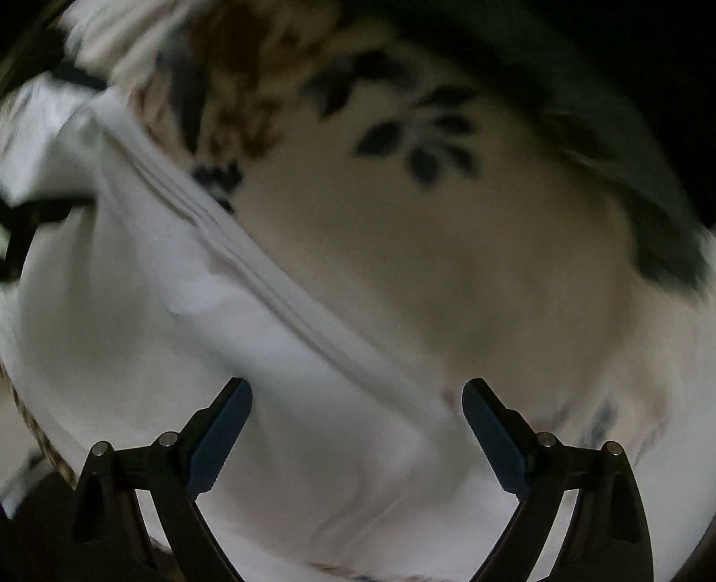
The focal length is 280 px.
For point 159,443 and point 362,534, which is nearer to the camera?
point 159,443

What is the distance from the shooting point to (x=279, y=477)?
0.107 meters

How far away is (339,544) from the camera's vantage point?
112 millimetres

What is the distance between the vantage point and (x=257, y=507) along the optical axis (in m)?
0.108

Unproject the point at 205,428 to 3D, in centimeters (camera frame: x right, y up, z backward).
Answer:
(-4.8, -3.9, -7.4)

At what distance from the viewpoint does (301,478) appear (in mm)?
107

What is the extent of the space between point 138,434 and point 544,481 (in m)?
0.167

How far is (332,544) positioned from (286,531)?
0.027 m

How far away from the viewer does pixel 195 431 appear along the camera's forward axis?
72 mm

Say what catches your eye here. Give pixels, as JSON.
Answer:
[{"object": "floral bedspread", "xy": [448, 268]}]

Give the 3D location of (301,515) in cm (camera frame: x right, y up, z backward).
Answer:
(-2.6, -10.5, -10.9)

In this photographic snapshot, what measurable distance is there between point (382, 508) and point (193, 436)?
0.096 meters

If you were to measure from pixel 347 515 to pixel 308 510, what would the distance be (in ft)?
0.065

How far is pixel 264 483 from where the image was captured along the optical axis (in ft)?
0.350

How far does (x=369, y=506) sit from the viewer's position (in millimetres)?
110

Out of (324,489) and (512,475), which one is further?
(324,489)

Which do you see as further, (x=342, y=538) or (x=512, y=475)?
(x=342, y=538)

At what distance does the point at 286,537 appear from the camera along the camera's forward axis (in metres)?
0.110
